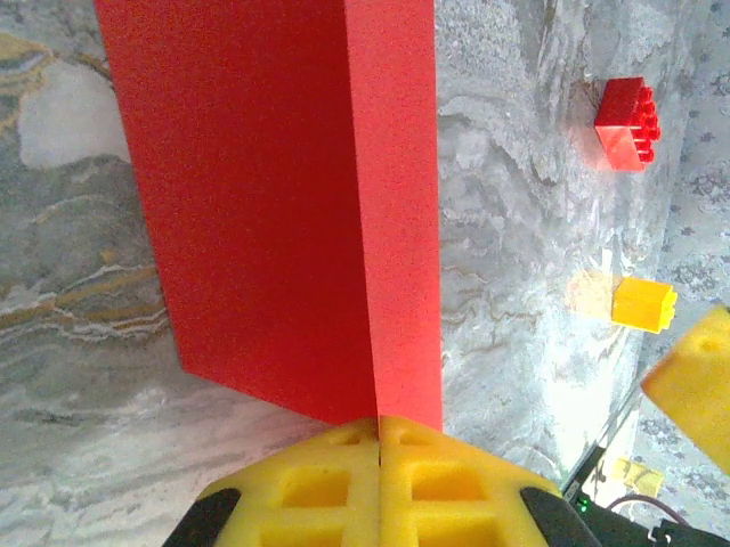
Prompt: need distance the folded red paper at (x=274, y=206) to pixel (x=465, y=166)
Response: 11.8cm

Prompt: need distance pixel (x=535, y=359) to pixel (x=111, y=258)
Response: 25.1cm

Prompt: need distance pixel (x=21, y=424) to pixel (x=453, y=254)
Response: 14.3cm

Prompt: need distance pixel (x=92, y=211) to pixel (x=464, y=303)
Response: 14.8cm

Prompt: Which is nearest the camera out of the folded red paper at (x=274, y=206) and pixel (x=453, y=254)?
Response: The folded red paper at (x=274, y=206) is nearer the lens.

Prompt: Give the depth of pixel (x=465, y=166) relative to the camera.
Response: It's roughly 17.4cm from the lens.

